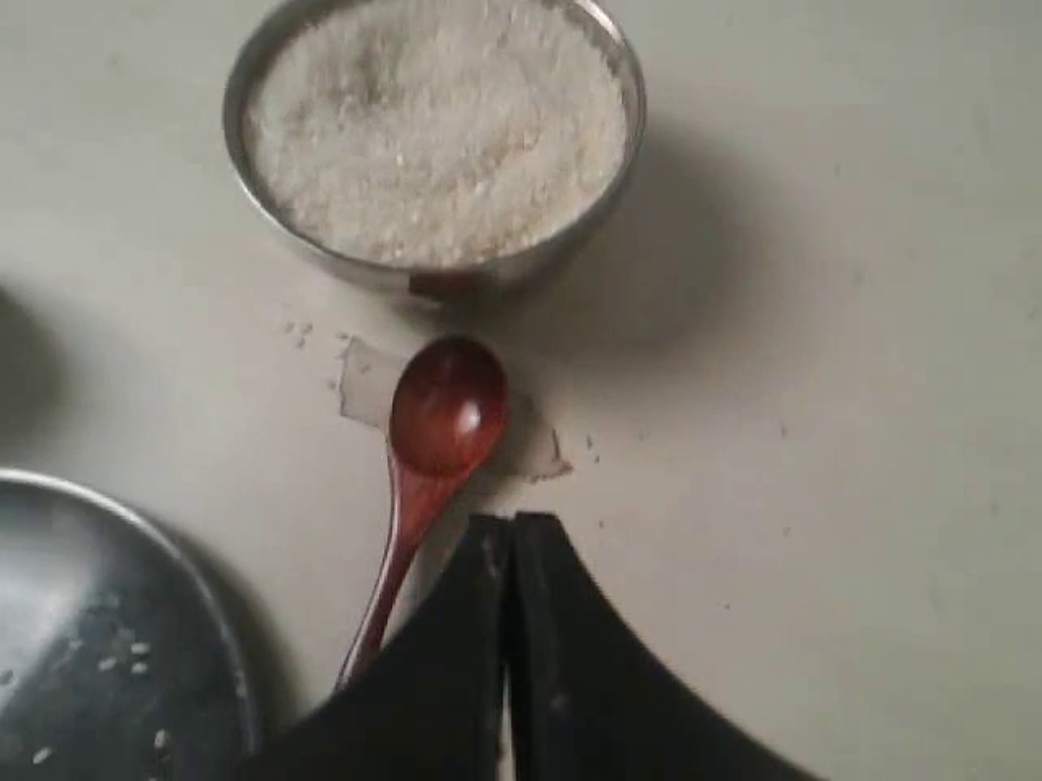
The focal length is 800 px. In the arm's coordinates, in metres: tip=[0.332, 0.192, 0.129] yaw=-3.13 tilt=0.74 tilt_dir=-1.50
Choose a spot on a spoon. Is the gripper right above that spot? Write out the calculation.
Spoon: pixel (446, 430)
Where the gripper would land: (526, 627)
Error right in the image ≈ -0.028 m
Error up in the image ≈ 0.062 m
Image right, in the arm's axes = (cos(yaw), sin(yaw)) = (cos(-3.13), sin(-3.13)) = (-1.000, -0.012)
Image up, in the arm's axes = (-sin(yaw), cos(yaw)) = (0.012, -1.000)
Move = error right × image right + error up × image up = -0.028 × (-1.000, -0.012) + 0.062 × (0.012, -1.000) = (0.029, -0.062) m
Target = tip + move = (0.332, 0.192) + (0.029, -0.062) = (0.361, 0.130) m
Distance to move = √(0.029² + (-0.062)²) = 0.068 m
Lined up (within 0.02 m)? 0.068 ≥ 0.02, so no
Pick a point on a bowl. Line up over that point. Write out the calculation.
Bowl: pixel (485, 277)
Where the gripper would land: (526, 627)
Error right in the image ≈ -0.013 m
Error up in the image ≈ 0.097 m
Image right, in the arm's axes = (cos(yaw), sin(yaw)) = (cos(-3.13), sin(-3.13)) = (-1.000, -0.012)
Image up, in the arm's axes = (-sin(yaw), cos(yaw)) = (0.012, -1.000)
Move = error right × image right + error up × image up = -0.013 × (-1.000, -0.012) + 0.097 × (0.012, -1.000) = (0.014, -0.097) m
Target = tip + move = (0.332, 0.192) + (0.014, -0.097) = (0.346, 0.095) m
Distance to move = √(0.014² + (-0.097)²) = 0.098 m
Lined up before moving (within 0.02 m)? 0.098 ≥ 0.02, so no
